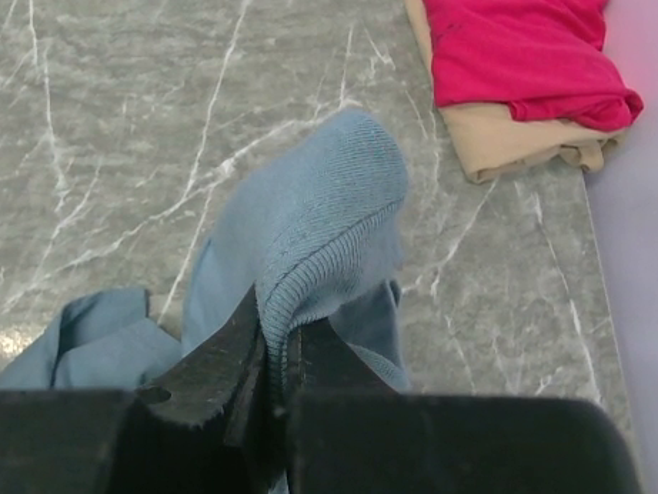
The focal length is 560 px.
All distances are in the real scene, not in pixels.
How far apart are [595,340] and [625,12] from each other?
340 mm

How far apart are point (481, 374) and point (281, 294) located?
0.430 metres

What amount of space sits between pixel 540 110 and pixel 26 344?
493 mm

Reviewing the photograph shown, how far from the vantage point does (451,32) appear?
53.6 cm

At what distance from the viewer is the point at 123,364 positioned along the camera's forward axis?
0.403m

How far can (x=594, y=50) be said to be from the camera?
56.5 centimetres

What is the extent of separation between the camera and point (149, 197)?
476 mm

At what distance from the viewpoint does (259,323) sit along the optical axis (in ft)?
0.361

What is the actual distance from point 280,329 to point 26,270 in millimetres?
403

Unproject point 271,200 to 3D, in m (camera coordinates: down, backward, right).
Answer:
(-0.011, -0.135, -0.014)

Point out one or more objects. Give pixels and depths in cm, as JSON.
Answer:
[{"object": "teal-blue t-shirt", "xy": [316, 227], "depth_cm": 12.1}]

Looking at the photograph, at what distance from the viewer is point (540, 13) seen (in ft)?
1.848

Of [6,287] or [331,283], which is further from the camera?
[6,287]

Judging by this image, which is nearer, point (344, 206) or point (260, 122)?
point (344, 206)

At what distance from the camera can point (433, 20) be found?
0.555 metres

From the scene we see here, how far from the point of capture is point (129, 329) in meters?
0.422

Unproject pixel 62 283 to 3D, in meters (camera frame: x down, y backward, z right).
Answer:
(0.029, -0.440, -0.214)

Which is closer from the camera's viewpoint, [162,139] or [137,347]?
[137,347]
